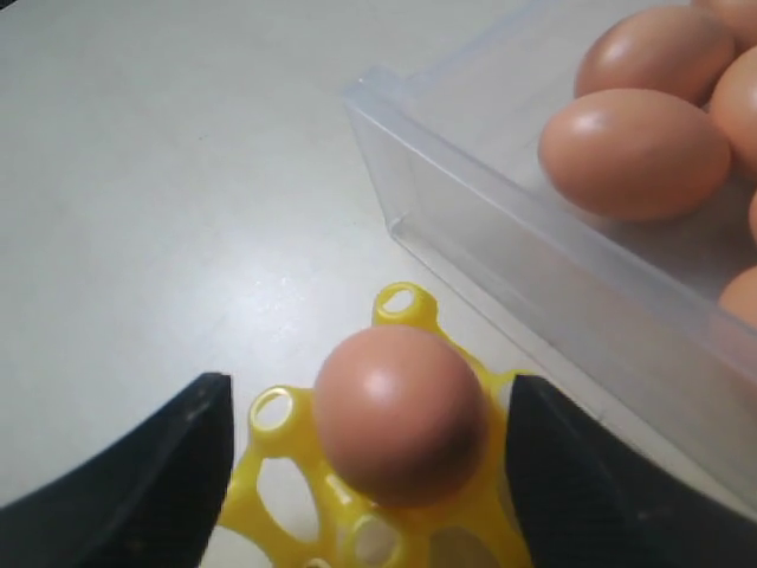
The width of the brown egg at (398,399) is 4.0 centimeters.
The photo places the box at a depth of 13.2 centimeters.
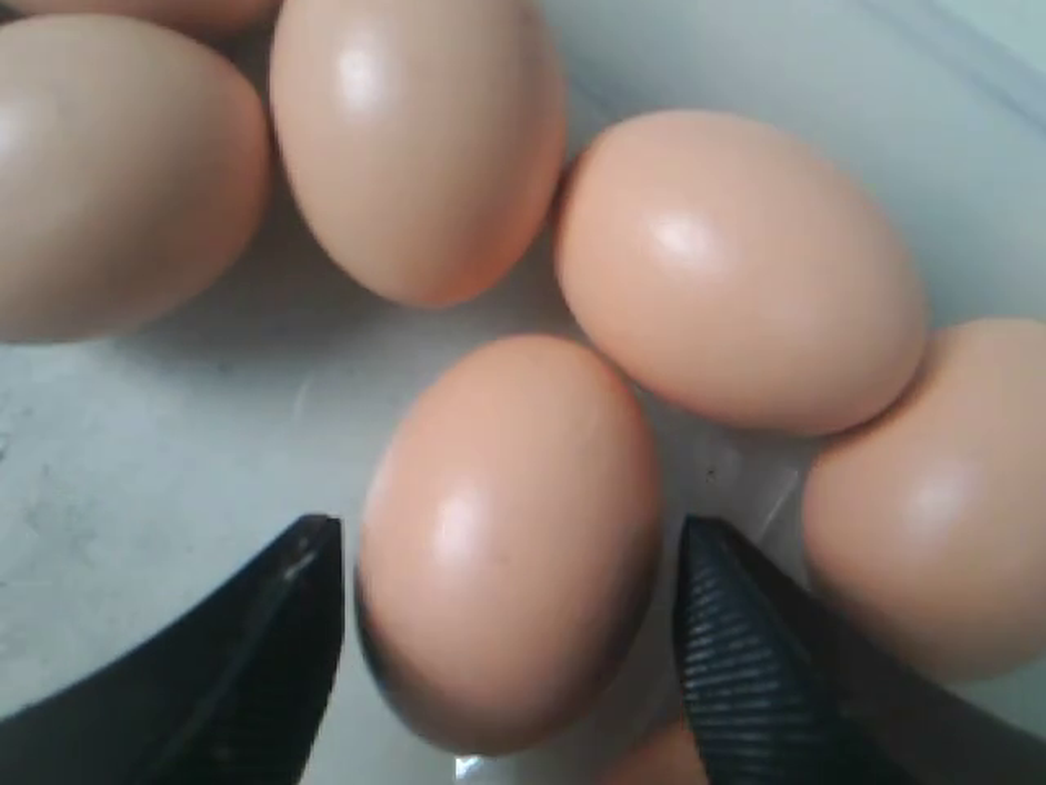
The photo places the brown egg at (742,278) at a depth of 10.6 centimeters.
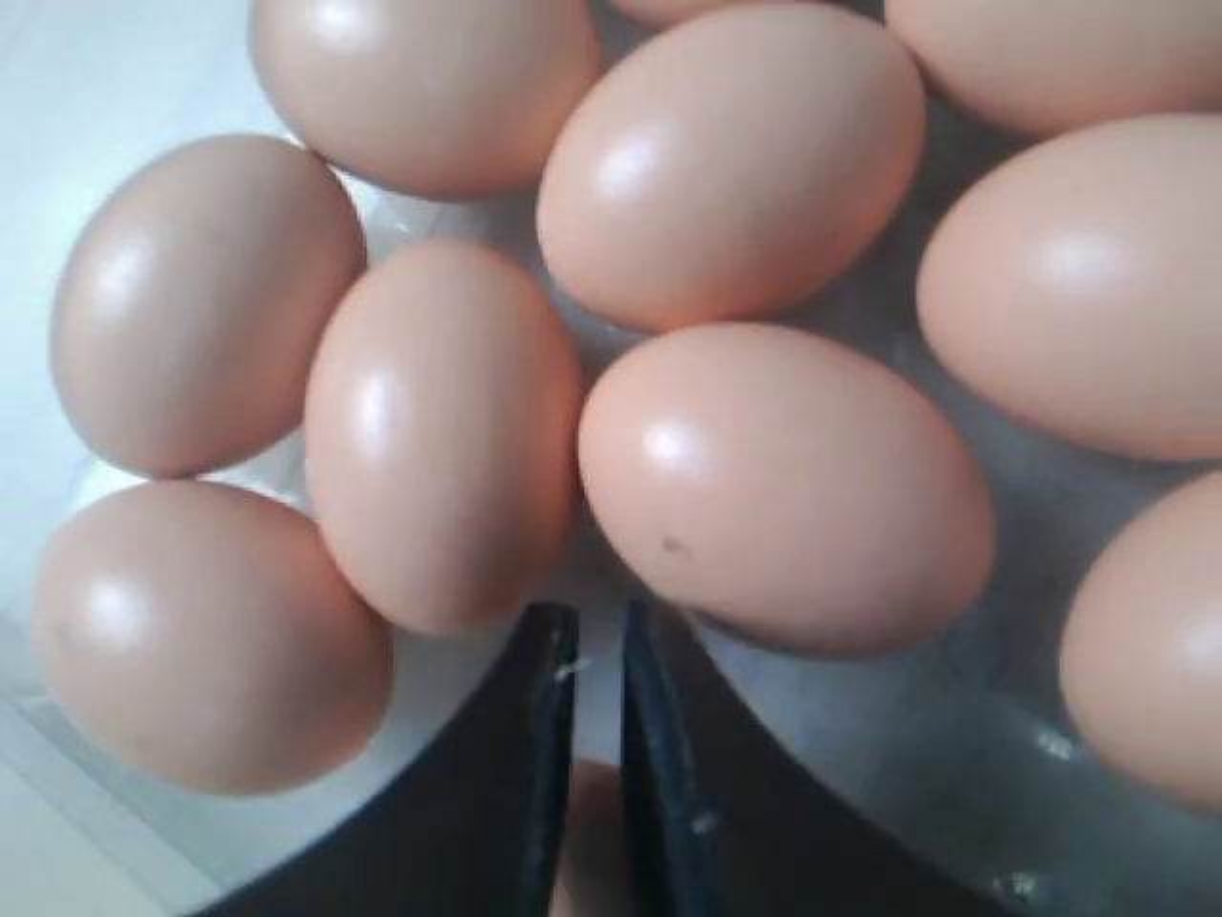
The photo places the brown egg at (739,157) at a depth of 11.9 centimeters.
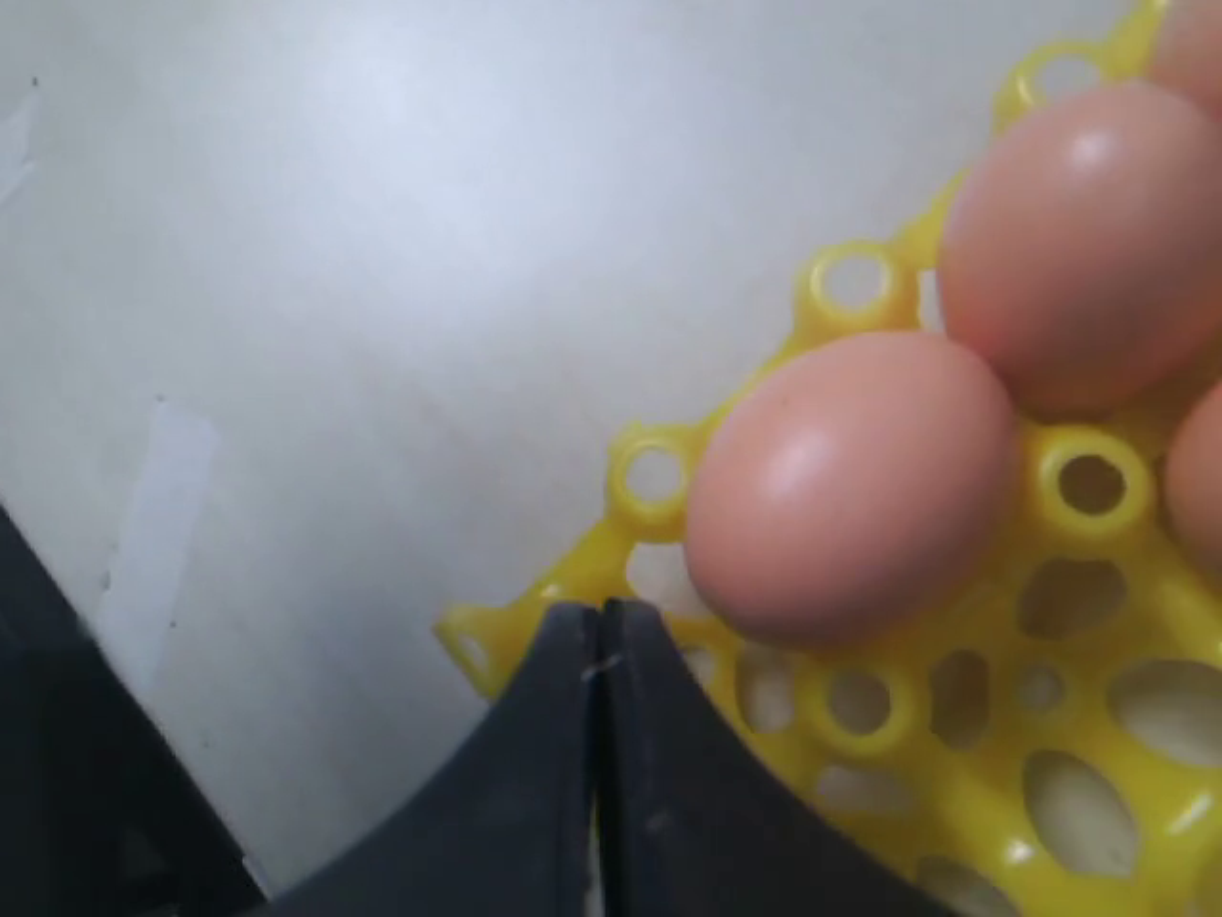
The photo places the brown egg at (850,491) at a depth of 13.3 centimeters.
